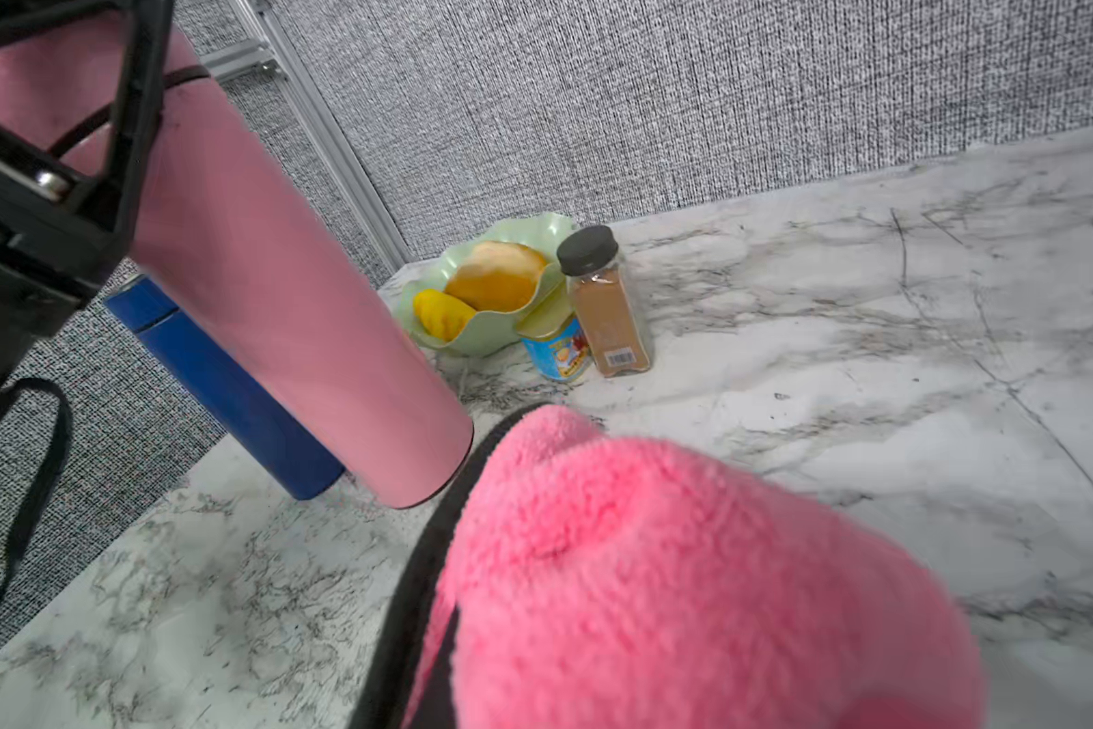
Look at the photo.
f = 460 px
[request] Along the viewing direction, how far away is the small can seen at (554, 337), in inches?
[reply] 14.7in.
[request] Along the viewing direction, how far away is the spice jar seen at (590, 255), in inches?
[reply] 12.4in.
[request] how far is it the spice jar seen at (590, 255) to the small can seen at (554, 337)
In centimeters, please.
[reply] 8.1cm.
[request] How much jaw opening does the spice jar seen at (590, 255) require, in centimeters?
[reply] 4.2cm.
